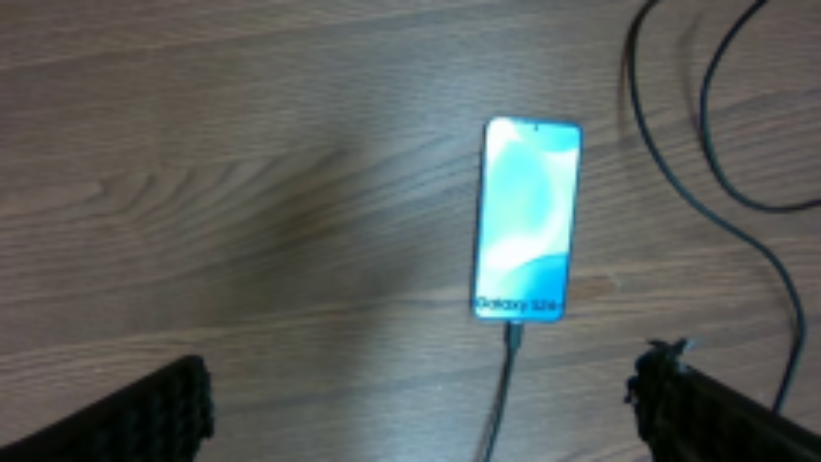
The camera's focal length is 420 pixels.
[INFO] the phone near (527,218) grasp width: 2.9 inches.
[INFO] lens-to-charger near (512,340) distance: 13.4 inches.
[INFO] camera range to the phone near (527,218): 12.8 inches.
